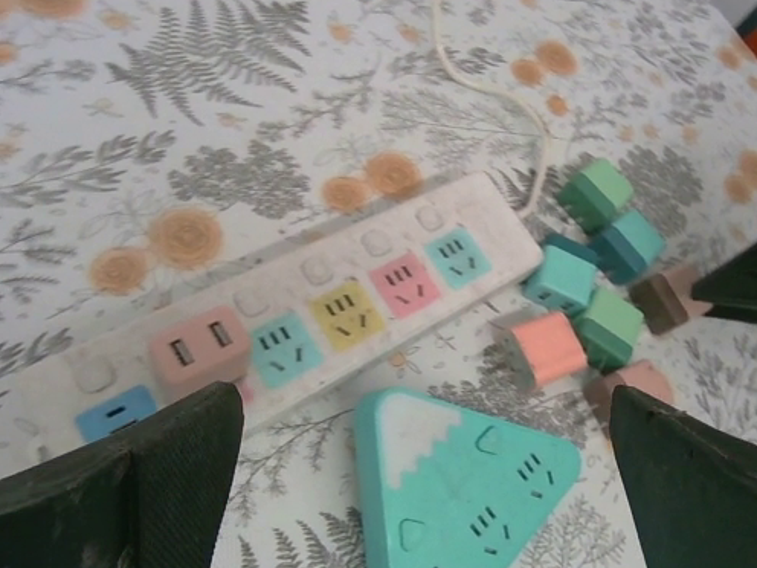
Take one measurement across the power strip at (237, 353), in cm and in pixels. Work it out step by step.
True span ≈ 30.0 cm
Edge pixels: (42, 441), (524, 226)
Span in pixels = √((524 − 42)² + (441 − 226)²) = 528 px
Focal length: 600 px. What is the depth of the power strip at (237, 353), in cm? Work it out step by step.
Distance from the camera = focal length × true span / span in pixels = 600 × 30.0 / 528 = 34.1 cm
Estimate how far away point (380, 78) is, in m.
0.451
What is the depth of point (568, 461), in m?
0.348
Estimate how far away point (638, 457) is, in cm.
12.8
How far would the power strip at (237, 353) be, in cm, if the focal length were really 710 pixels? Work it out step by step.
Distance from the camera = focal length × true span / span in pixels = 710 × 30.0 / 528 = 40.3 cm
